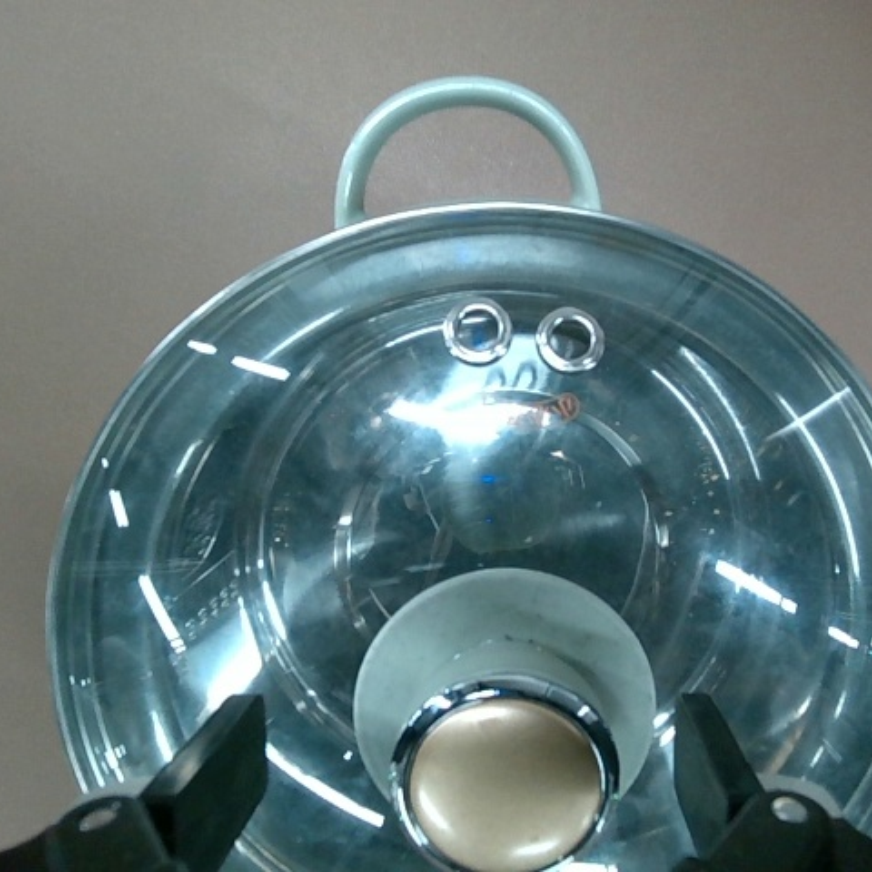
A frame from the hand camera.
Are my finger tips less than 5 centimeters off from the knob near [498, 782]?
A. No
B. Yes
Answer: B
